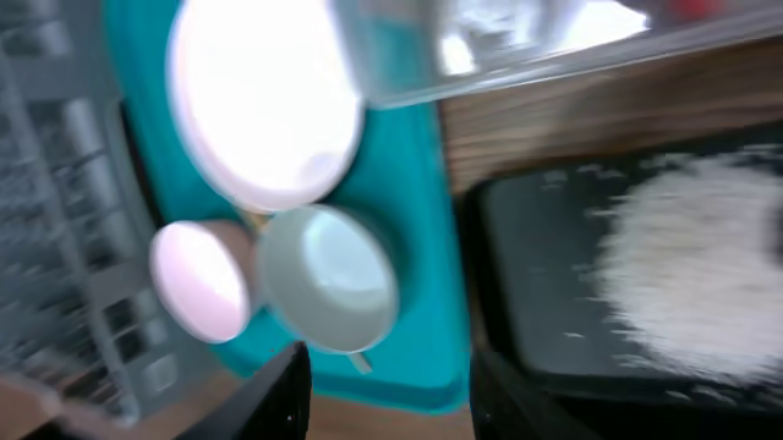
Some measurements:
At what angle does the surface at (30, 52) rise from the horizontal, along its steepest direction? 88°
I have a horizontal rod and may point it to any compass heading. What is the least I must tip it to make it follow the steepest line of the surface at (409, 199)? 0°
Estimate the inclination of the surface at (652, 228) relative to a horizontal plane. 0°
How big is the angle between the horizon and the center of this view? 58°
